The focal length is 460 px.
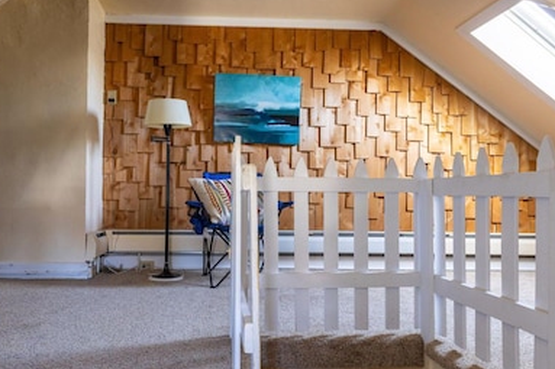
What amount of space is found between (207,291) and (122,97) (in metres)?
2.15

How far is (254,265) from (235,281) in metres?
0.30

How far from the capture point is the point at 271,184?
6.48 feet

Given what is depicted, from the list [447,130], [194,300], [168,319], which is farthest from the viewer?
[447,130]

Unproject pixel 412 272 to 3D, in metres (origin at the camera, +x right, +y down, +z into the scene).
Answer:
(0.59, 0.39, 2.09)

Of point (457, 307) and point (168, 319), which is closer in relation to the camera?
point (457, 307)

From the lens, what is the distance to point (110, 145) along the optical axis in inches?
166

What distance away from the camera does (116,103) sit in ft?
13.9

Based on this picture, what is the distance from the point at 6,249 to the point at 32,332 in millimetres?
1839

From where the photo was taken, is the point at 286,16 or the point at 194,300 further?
the point at 286,16

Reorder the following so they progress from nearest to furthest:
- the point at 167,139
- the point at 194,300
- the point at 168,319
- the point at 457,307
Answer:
1. the point at 457,307
2. the point at 168,319
3. the point at 194,300
4. the point at 167,139

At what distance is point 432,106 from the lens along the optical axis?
466 cm

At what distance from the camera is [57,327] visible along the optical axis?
2132 millimetres

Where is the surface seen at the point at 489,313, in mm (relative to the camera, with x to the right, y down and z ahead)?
(731, 454, 1670)

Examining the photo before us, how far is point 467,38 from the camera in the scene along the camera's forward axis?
157 inches

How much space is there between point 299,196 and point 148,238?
2491 millimetres

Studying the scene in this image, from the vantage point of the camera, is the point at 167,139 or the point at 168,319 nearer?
the point at 168,319

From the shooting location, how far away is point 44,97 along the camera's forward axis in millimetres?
3620

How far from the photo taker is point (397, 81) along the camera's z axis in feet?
15.2

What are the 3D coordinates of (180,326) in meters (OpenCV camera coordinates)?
(-0.49, 0.71, 2.22)

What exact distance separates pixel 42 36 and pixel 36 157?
38.4 inches

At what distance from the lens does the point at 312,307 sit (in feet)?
9.37

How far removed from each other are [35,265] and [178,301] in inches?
61.0
